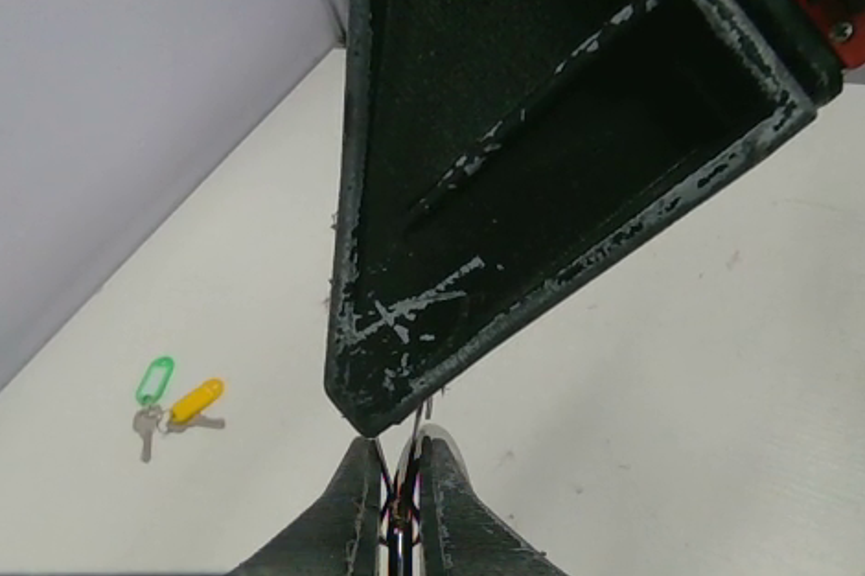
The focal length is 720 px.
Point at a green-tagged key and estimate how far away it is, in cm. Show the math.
Pixel: (153, 385)
Edge pixels: (144, 406), (165, 355)
Size in pixels = sqrt((165 - 144)^2 + (406 - 355)^2) = 55 px
Real size: about 4.8 cm
Depth = focal length * real size / size in pixels = 720 * 4.8 / 55 = 62.8 cm
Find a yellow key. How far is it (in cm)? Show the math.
Pixel: (210, 391)
Edge pixels: (172, 419), (222, 382)
Size in pixels = sqrt((222 - 172)^2 + (419 - 382)^2) = 62 px
Real size: about 4.8 cm
Depth = focal length * real size / size in pixels = 720 * 4.8 / 62 = 55.7 cm
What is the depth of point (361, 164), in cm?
11.1
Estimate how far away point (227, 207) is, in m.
0.722
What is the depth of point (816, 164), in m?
0.516
